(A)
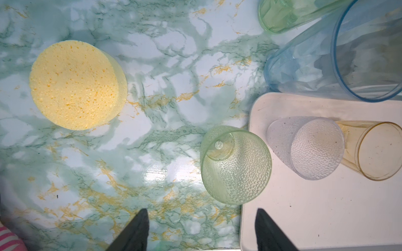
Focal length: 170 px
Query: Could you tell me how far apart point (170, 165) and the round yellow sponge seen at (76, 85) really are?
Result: 164 mm
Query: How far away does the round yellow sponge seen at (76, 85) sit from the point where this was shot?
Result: 208 mm
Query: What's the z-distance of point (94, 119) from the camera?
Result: 216 mm
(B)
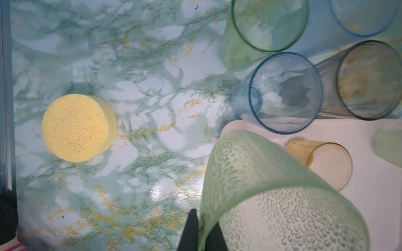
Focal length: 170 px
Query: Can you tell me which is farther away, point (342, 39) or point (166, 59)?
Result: Point (166, 59)
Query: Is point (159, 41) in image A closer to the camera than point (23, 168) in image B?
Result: Yes
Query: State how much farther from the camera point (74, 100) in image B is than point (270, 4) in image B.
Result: 55 mm
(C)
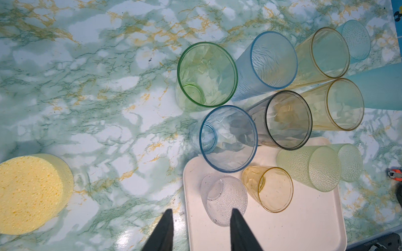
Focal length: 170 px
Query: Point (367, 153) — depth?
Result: 474 mm
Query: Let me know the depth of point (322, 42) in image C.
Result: 301 mm
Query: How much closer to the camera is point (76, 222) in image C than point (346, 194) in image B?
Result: 51 mm
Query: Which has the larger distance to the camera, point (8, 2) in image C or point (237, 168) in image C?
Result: Point (8, 2) in image C
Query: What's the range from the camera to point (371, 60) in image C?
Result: 505 mm
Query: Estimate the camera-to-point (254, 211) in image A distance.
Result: 298 mm
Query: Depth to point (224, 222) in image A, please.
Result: 298 mm
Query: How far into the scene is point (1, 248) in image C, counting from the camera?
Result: 267 mm
